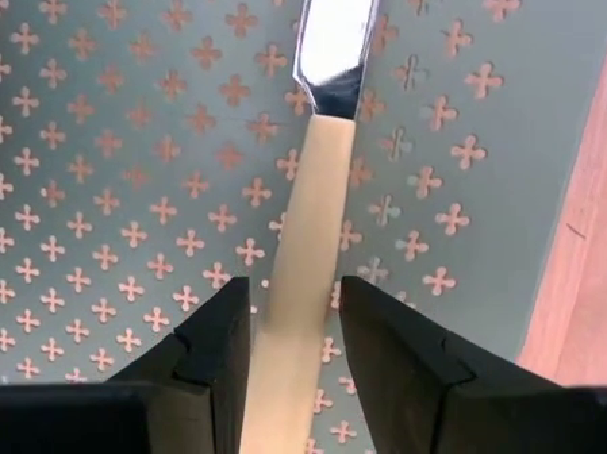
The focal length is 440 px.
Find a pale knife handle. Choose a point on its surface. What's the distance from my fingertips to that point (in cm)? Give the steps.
Where the fingertips would meet: pixel (292, 291), depth ≈ 11.0 cm
Pale knife handle: pixel (289, 338), depth ≈ 9.9 cm
Ahead = object depth − fingertip depth = 9.9 − 11.0 = -1.1 cm
Right of the fingertips ≈ -0.2 cm
Down from the fingertips ≈ 0.9 cm
Straight-line distance = √(ahead² + right² + down²) = √((-1.1)² + (-0.2)² + 0.9²) = 1.4 cm
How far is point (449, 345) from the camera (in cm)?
6.9
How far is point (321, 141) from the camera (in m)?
0.093
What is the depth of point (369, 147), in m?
0.097
